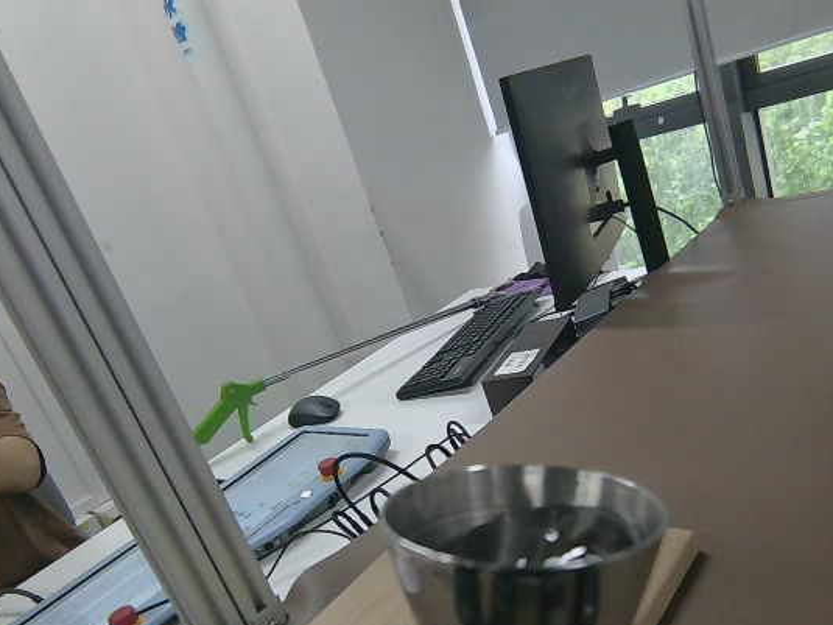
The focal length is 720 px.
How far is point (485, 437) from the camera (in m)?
0.776
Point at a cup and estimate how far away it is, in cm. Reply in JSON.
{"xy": [564, 538], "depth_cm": 12.6}
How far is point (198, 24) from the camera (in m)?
2.344
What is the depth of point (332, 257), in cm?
258.2
